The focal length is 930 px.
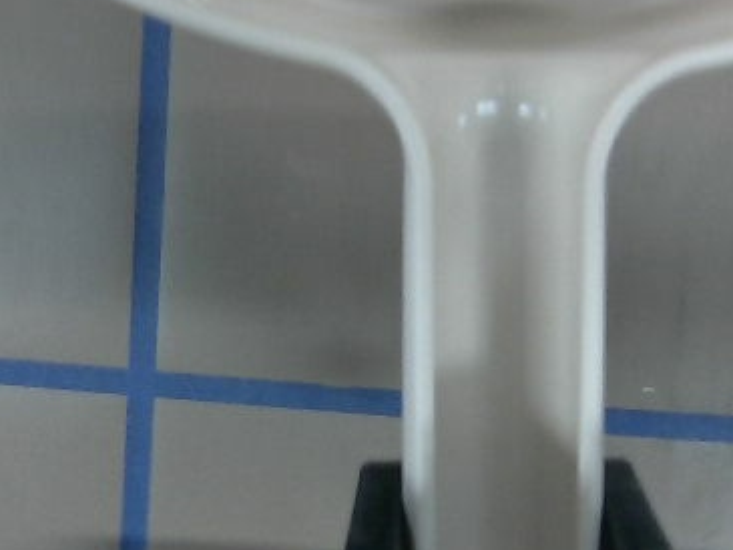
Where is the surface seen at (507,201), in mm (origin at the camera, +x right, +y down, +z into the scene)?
(22, -12, 147)

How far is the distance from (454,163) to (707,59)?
0.141 ft

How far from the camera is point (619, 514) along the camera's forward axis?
0.131 m

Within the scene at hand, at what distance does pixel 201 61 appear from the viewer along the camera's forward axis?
371mm

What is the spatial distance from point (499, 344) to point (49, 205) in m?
0.270

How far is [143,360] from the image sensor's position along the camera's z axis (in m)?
0.367

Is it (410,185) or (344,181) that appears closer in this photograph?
(410,185)

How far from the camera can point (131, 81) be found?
373mm

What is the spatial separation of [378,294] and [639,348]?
0.342ft

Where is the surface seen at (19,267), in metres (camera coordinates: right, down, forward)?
(-0.135, -0.003, 0.372)

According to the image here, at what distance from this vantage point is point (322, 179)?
14.41 inches

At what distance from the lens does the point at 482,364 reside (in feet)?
0.484

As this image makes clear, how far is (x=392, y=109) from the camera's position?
0.473 ft

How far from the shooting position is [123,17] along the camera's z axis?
1.226ft

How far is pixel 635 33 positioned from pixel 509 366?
0.065 metres

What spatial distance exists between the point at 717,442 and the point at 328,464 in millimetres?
152

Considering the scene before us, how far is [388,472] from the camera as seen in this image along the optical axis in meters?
0.146

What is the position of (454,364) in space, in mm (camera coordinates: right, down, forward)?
(14, 14, 147)

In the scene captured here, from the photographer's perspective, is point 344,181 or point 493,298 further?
point 344,181

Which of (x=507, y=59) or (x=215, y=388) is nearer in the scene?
(x=507, y=59)

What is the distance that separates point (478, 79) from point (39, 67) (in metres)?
0.274
